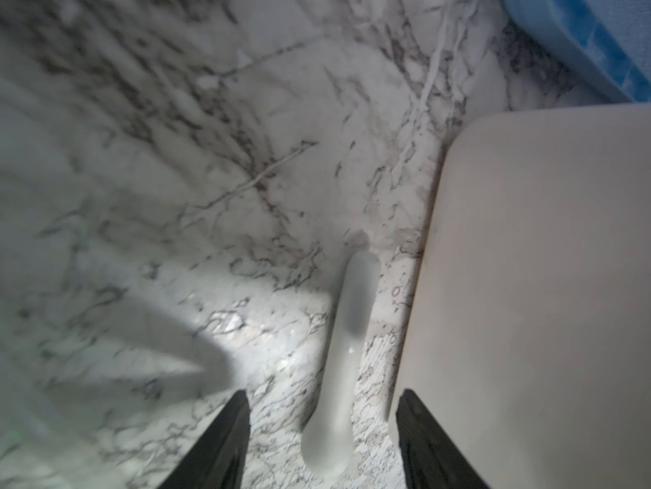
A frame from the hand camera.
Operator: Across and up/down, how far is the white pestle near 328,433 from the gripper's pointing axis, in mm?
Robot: right: 4 mm / down: 31 mm
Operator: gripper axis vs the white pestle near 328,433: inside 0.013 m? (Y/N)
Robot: N
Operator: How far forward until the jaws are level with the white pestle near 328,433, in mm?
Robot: 11 mm
